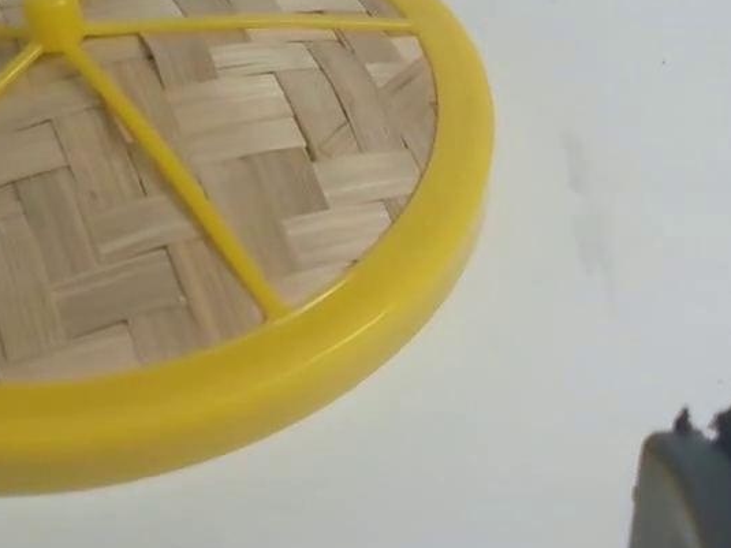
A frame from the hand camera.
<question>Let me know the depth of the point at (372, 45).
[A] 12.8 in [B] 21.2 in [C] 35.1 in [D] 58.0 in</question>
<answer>[A] 12.8 in</answer>
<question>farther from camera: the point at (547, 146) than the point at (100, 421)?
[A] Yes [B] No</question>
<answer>[A] Yes</answer>
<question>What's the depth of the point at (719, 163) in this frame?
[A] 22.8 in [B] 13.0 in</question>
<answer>[B] 13.0 in</answer>
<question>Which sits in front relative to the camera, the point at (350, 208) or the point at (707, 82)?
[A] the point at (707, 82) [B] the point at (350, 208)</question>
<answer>[B] the point at (350, 208)</answer>
